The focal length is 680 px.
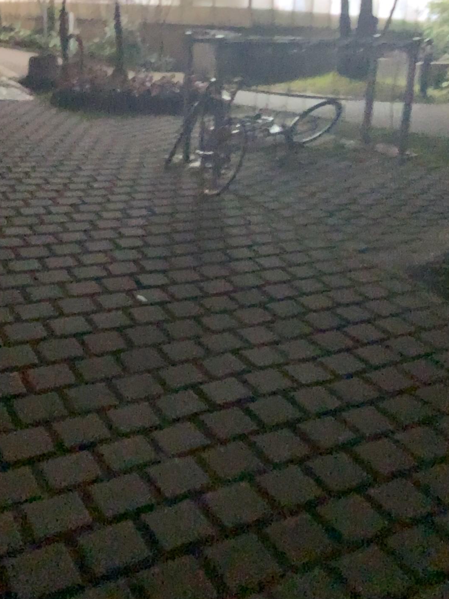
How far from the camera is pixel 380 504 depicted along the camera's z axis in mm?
2175

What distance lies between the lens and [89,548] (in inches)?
75.8

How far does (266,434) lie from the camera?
249cm

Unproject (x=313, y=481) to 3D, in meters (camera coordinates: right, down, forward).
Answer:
(0.29, 0.59, 2.25)

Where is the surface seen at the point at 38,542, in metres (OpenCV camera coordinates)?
(-0.51, 0.67, 1.94)

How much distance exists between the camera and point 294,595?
182cm

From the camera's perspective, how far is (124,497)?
6.98 feet

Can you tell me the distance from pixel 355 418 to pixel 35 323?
1517 mm

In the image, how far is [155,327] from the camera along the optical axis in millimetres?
3258

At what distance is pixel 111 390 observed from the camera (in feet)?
8.93

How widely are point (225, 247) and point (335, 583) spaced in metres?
2.71

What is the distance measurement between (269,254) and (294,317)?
0.91 metres

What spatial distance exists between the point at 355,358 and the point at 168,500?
126cm

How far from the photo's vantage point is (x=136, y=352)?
3.02m

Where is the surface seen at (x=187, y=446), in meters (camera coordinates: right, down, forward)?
(-0.13, 0.51, 2.39)

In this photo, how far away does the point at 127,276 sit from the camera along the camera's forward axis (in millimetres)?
3779

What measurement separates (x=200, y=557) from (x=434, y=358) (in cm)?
162
